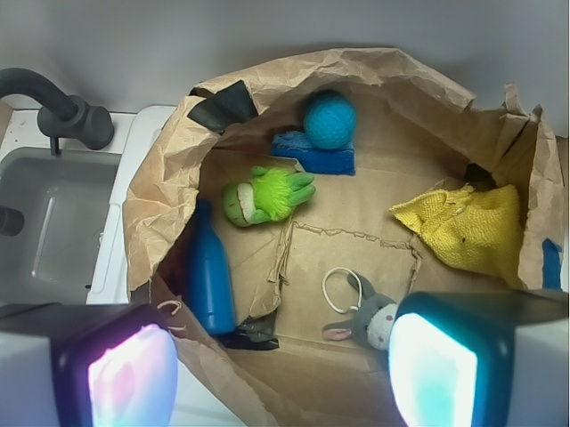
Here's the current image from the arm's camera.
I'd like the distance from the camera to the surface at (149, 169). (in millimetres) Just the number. 163
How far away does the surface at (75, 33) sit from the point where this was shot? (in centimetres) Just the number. 21.2
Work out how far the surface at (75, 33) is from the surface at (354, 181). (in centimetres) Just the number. 25.8
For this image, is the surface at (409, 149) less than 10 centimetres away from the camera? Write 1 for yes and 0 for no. 0
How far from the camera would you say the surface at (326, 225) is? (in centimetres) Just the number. 25.1
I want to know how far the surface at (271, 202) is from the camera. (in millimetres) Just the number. 227
